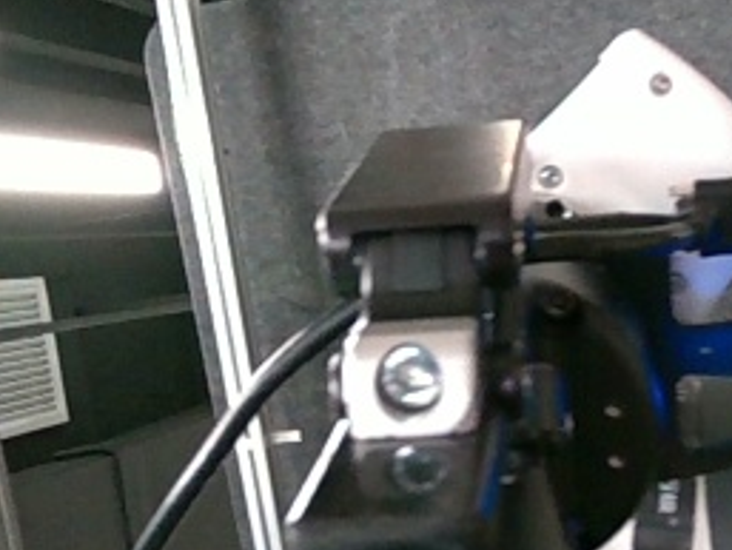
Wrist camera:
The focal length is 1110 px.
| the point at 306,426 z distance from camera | 1.571 meters. |
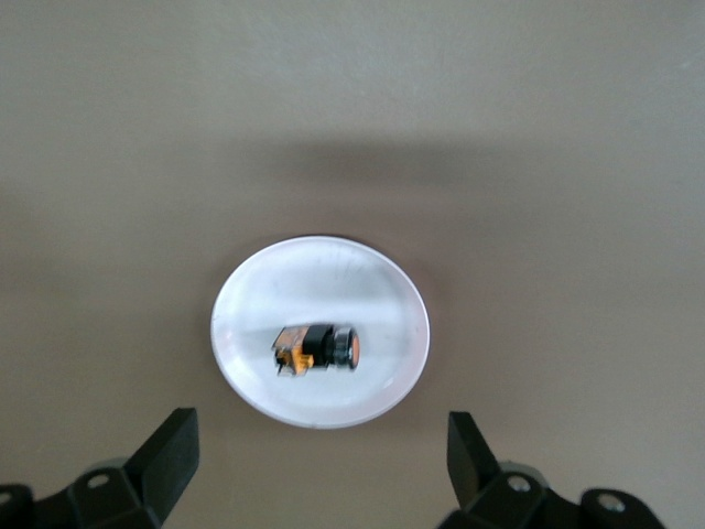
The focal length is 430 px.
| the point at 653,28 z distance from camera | 0.294 meters. |
